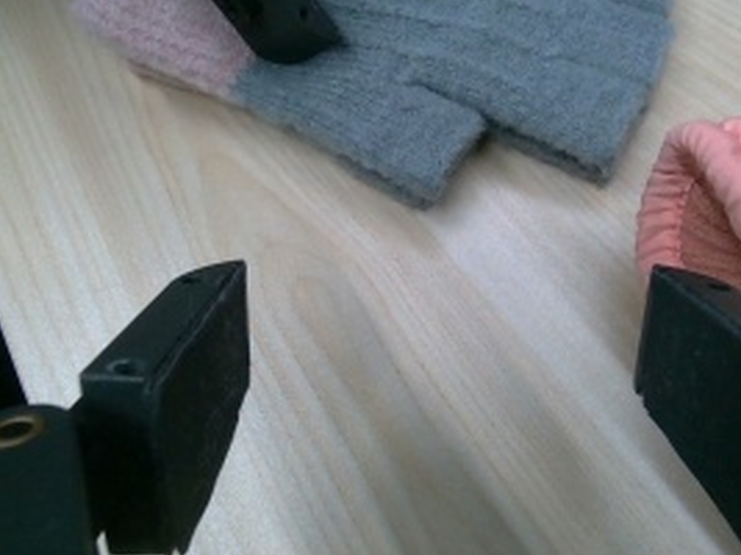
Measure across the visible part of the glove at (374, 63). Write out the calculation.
Actual span ~ 15.6 cm
Endpoints: (134, 63), (661, 63)
Span in pixels = 661 - 134 = 527 px
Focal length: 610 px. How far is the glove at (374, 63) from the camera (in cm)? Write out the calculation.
Distance = focal length * actual span / span in pixels = 610 * 15.6 / 527 = 18.1 cm
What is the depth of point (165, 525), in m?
0.069
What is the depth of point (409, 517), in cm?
12.6
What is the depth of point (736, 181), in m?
0.103
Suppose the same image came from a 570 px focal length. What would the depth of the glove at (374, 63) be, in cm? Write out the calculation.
Distance = focal length * actual span / span in pixels = 570 * 15.6 / 527 = 16.9 cm
